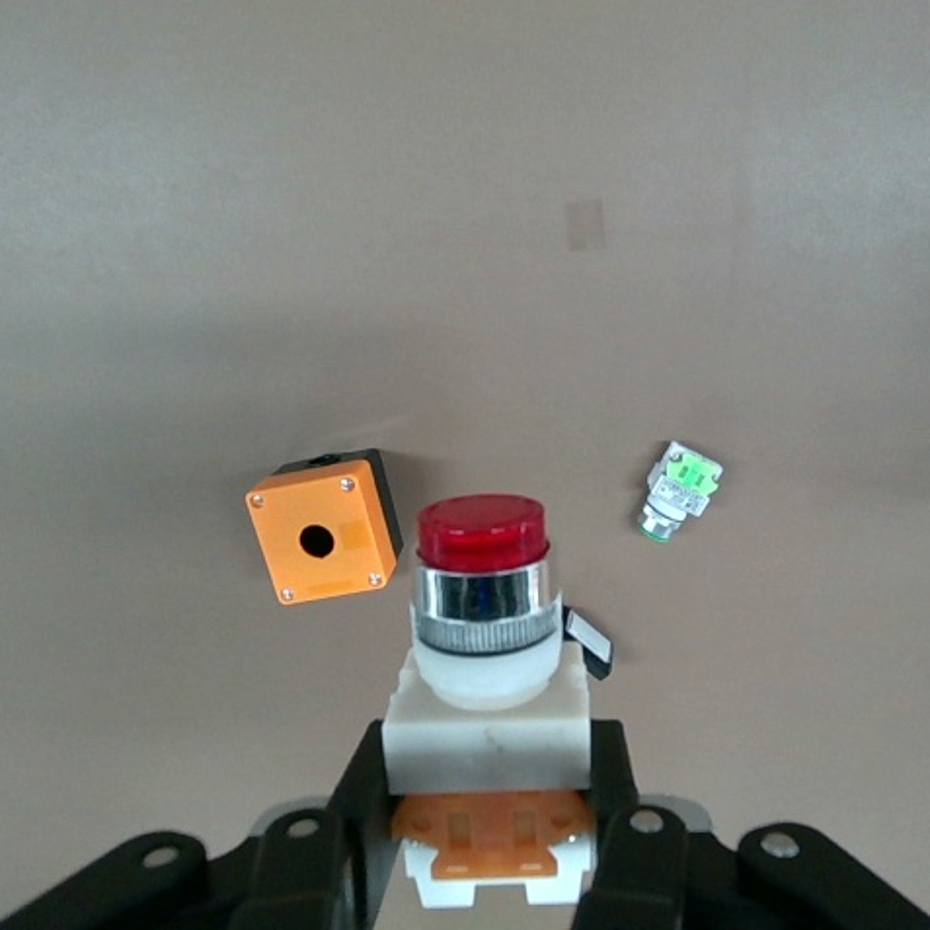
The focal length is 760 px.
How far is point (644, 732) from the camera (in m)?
0.580
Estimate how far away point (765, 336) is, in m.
0.491
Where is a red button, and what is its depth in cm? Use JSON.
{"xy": [474, 535], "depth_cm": 12.6}
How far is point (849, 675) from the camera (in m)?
0.565
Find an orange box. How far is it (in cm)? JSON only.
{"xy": [324, 511], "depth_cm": 46.0}
